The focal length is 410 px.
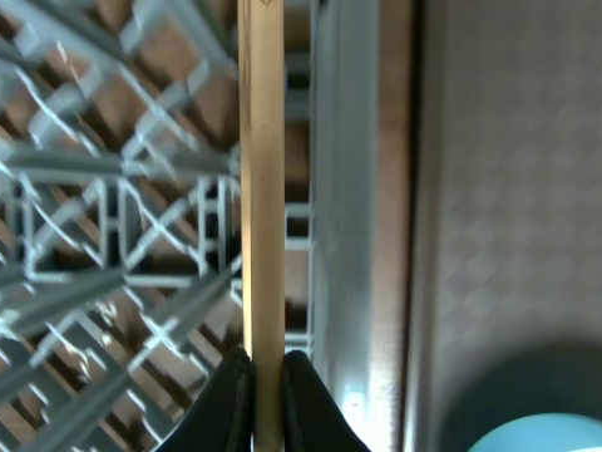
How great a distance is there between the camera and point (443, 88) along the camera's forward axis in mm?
196

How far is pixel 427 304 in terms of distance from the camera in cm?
20.5

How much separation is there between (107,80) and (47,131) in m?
0.04

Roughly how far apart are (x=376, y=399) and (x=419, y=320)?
0.151ft

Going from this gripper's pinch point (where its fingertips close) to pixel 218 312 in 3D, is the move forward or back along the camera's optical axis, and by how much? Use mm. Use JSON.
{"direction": "forward", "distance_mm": 107}

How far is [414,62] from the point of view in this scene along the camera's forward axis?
0.640 feet

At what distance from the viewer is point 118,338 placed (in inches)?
8.23

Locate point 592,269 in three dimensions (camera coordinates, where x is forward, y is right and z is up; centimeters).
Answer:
(20.2, 13.7, -2.0)

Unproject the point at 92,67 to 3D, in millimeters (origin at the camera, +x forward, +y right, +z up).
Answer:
(188, -101, 77)

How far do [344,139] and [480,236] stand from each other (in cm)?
12.5

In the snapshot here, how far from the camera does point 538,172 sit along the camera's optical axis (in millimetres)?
199

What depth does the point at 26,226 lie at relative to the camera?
191mm

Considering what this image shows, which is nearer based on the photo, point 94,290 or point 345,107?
point 345,107

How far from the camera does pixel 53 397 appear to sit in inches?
8.02

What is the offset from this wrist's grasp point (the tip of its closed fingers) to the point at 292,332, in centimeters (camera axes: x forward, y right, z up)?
(10.5, 0.4, -1.8)

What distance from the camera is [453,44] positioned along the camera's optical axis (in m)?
0.19

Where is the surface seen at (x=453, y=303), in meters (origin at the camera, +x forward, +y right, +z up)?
(0.205, 0.074, -0.038)

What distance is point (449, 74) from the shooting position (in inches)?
7.70

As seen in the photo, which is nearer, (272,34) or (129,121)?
(272,34)

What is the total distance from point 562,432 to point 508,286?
6.4 cm

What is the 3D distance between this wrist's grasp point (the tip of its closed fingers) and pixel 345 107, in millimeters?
68

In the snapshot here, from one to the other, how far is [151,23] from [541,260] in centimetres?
21.6

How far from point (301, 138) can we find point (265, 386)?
129mm

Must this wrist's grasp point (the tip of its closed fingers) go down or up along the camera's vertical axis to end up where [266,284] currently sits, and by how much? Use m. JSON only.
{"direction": "up", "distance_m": 0.021}
